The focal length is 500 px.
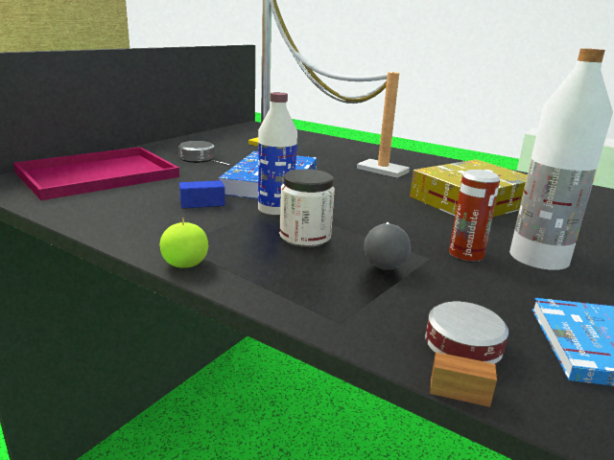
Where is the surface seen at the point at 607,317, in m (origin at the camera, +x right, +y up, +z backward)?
(0.362, -0.106, -0.607)

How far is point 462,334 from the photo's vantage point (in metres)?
0.528

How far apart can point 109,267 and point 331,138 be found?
903mm

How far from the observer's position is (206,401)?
165.8 cm

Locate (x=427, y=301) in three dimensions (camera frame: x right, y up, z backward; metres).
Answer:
(0.157, -0.093, -0.656)

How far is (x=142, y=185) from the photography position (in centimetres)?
102.6

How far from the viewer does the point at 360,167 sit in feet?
3.940

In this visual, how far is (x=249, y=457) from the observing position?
1.456m

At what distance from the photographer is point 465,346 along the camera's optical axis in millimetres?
521

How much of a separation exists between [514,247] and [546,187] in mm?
113

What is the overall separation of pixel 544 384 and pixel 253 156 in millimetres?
793

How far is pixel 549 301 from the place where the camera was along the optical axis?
0.637m

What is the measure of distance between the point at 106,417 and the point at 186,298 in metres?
1.033

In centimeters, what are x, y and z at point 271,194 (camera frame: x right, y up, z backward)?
(-6.4, 6.4, -89.6)

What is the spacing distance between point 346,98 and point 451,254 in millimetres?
560

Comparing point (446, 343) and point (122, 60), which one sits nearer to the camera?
point (446, 343)

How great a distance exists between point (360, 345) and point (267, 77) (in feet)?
3.053

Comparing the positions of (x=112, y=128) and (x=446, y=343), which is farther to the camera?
(x=112, y=128)

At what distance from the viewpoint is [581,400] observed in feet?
1.629

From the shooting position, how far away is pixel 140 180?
1.032 meters
